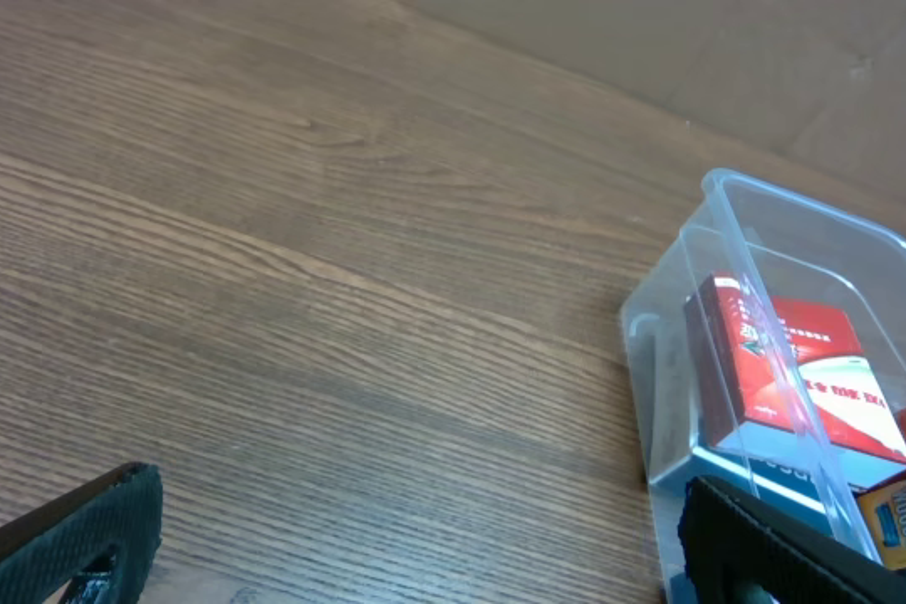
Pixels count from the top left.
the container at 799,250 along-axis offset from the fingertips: 8 inches
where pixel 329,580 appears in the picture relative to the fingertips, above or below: below
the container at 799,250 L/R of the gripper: right
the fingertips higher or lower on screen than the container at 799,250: lower
